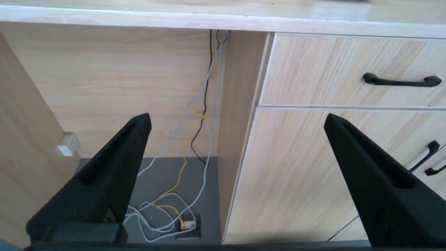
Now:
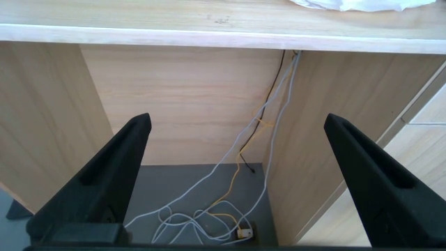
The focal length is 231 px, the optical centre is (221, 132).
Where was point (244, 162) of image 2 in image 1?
[196, 155]
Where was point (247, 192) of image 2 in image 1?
[197, 185]
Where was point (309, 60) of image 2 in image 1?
[227, 50]
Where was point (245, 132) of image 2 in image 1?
[192, 124]
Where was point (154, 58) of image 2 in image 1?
[82, 50]
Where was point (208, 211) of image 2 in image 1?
[154, 203]
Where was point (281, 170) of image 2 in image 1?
[221, 162]
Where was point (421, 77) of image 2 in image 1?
[259, 57]
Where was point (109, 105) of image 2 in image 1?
[49, 96]
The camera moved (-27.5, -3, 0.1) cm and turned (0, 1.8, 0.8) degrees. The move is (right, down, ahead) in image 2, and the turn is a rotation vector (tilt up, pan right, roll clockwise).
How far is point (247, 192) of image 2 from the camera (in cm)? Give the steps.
Match in image 1: (197, 185)
Lens distortion: small
Corrected for the turn = (197, 185) rotated by (0, -1.8, -0.8) degrees = (190, 186)
Disparity in x = 190 - 247 = -57 px
Pixels from centre = 190 - 221 = -31 px
Depth = (focal length * move right - pixels from centre * move ahead) / disparity = (231 * (-27.5) - (-31) * 0.1) / (-57) = (-6352.5 - (-3.1)) / (-57) = -6349.4 / (-57) = 111.4 cm
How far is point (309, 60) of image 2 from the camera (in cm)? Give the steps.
Match in image 1: (227, 50)
Lens distortion: small
Corrected for the turn = (227, 50) rotated by (0, -1.8, -0.8) degrees = (219, 50)
Disparity in x = 219 - 309 = -90 px
Pixels from centre = 219 - 221 = -2 px
Depth = (focal length * move right - pixels from centre * move ahead) / disparity = (231 * (-27.5) - (-2) * 0.1) / (-90) = (-6352.5 - (-0.2)) / (-90) = -6352.3 / (-90) = 70.6 cm
